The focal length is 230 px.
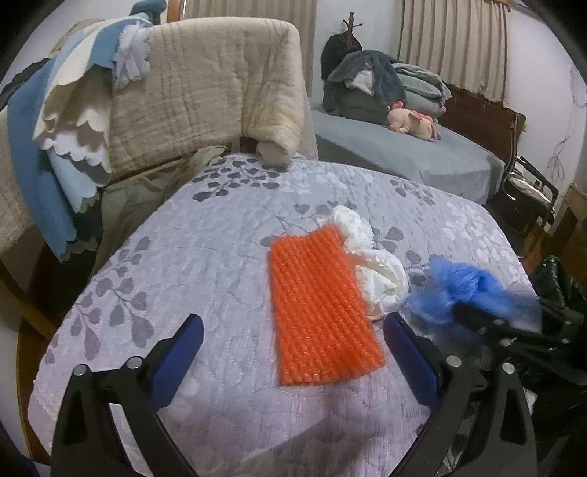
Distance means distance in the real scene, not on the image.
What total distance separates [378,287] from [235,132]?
40.0cm

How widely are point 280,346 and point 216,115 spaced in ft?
1.296

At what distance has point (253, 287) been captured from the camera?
188mm

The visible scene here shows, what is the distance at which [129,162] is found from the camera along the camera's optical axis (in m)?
0.300

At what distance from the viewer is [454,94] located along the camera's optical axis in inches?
58.61

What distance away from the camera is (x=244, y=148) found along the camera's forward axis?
0.439m

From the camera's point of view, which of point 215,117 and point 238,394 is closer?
point 238,394

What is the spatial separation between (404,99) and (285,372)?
1.482 meters

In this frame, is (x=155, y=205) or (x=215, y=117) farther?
(x=155, y=205)

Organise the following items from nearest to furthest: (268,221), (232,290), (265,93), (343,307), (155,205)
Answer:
(343,307), (232,290), (268,221), (265,93), (155,205)

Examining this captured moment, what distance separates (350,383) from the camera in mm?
133

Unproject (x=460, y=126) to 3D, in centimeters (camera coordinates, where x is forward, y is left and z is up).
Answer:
(160.2, -177.1, 131.3)

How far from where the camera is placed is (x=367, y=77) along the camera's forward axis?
99.7cm

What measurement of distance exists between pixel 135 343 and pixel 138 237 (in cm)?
13.8

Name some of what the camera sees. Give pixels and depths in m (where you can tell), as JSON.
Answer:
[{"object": "orange mesh sheet", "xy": [322, 312]}, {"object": "grey bed", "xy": [403, 154], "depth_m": 0.630}, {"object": "lilac leaf-patterned table cover", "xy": [183, 257], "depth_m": 0.208}, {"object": "blue bag", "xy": [473, 290], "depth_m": 0.138}, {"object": "pink plush toy", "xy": [411, 121], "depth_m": 0.948}, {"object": "chair", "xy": [205, 91], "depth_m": 0.297}]

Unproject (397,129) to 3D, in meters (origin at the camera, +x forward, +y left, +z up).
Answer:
(0.996, -0.566, 0.655)

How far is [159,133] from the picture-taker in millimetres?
301

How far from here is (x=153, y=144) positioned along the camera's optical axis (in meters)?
0.306
